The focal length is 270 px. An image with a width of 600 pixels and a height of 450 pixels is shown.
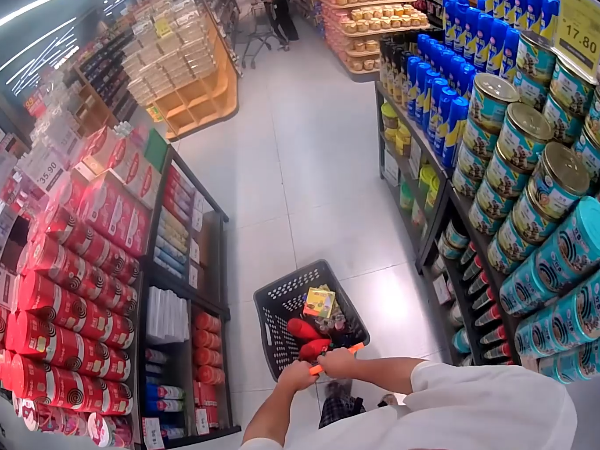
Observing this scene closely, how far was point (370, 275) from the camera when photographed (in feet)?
5.317

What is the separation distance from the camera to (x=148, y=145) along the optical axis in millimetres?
1225

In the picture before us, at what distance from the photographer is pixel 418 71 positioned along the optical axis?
33.50 inches

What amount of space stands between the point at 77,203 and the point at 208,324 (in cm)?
93.3

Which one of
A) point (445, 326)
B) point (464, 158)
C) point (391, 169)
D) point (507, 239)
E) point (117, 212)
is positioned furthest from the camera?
point (391, 169)

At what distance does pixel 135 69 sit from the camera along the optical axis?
7.137ft

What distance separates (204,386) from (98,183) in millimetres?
1132

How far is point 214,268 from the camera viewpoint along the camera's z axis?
1686 mm

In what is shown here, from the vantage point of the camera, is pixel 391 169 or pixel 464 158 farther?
pixel 391 169

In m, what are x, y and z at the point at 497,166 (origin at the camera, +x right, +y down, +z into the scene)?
(0.506, -0.147, 0.548)

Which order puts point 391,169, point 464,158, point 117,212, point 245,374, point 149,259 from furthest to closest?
point 391,169 > point 245,374 > point 149,259 > point 117,212 > point 464,158

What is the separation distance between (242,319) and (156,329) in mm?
722

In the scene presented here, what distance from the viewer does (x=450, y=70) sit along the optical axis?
79.9 cm

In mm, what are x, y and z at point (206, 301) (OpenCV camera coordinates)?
(-536, 441, 1460)

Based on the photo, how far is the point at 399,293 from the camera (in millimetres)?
1511

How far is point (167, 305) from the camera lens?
1082 millimetres

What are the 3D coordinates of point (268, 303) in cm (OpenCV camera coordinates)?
(-14.9, 37.6, 126.3)

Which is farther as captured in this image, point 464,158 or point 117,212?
point 117,212

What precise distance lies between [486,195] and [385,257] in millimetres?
1044

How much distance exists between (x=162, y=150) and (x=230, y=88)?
196.3 cm

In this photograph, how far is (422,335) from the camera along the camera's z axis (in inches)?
52.78

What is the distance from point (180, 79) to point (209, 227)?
173.7cm

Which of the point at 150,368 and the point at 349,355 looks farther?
the point at 150,368
